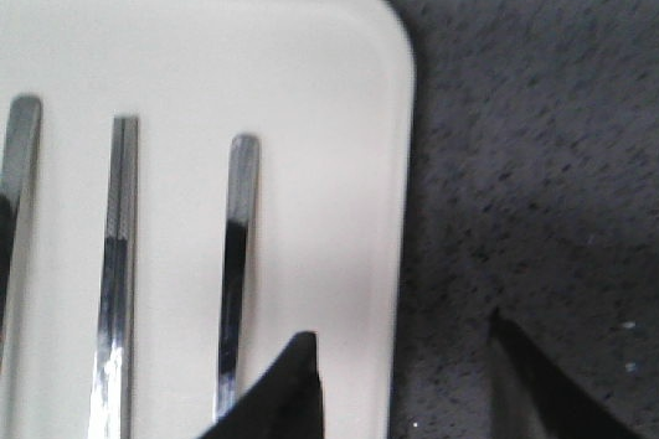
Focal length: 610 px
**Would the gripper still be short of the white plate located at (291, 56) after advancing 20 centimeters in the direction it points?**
no

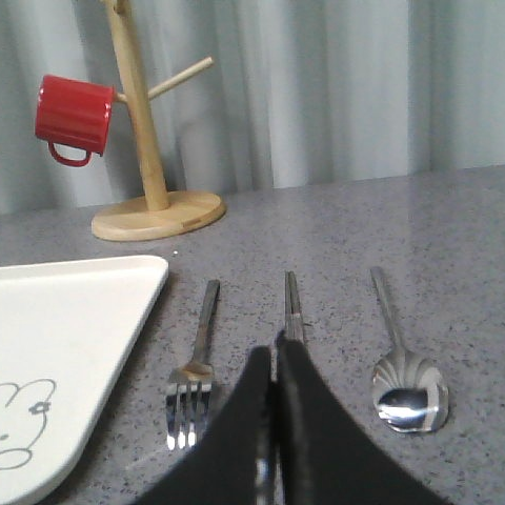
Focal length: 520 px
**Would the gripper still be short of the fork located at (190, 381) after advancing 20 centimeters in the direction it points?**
no

